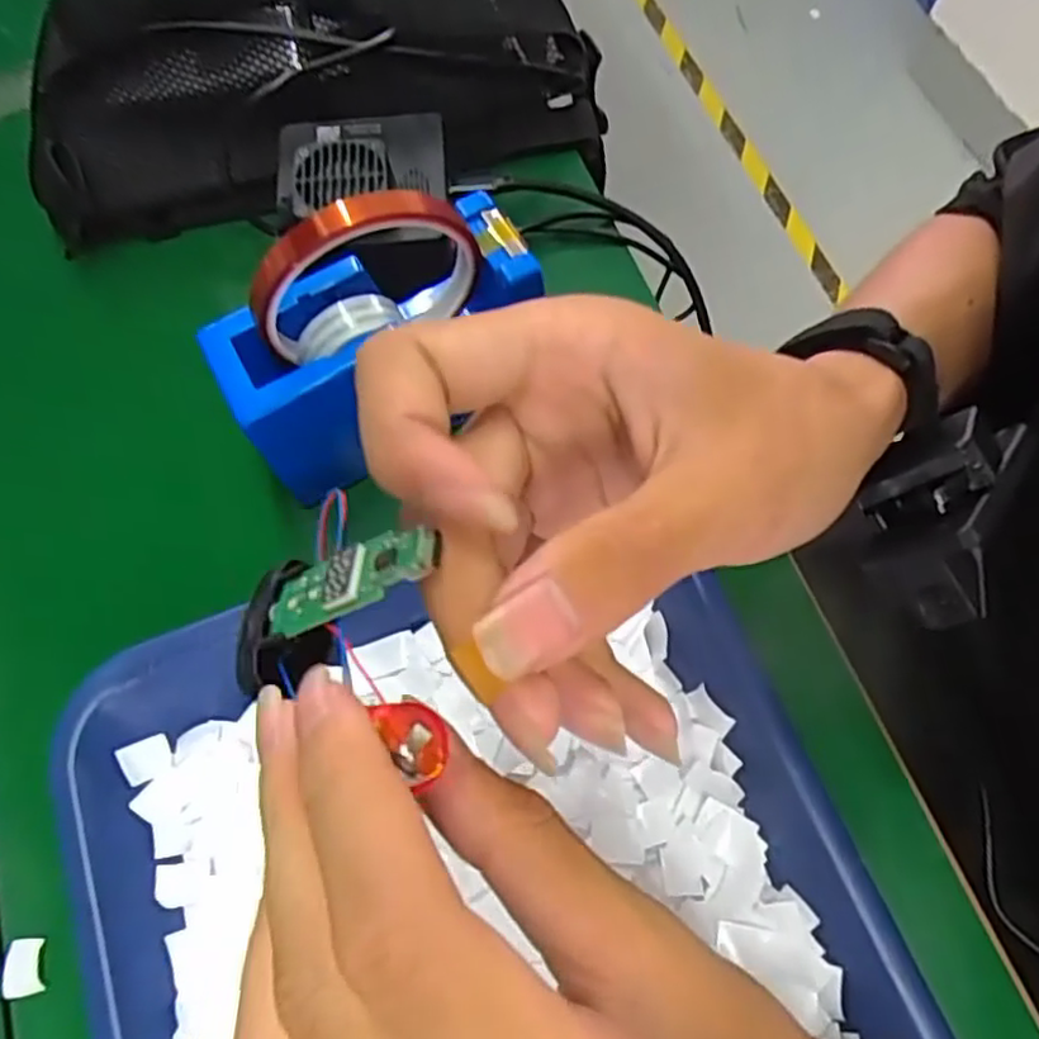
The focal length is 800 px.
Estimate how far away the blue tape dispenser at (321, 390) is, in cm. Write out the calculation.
Edge pixels: (491, 195), (250, 440)
Physical size ≈ 13.5 cm
Size in the image = sqrt((491 - 250)^2 + (440 - 195)^2) = 344 px
Depth = focal length * physical size / size in the image = 800 * 13.5 / 344 = 31.4 cm
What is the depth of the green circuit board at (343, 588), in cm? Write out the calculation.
Edge pixels: (268, 615), (438, 541)
Physical size ≈ 3.6 cm
Size in the image = sqrt((438 - 268)^2 + (615 - 541)^2) = 185 px
Depth = focal length * physical size / size in the image = 800 * 3.6 / 185 = 15.6 cm
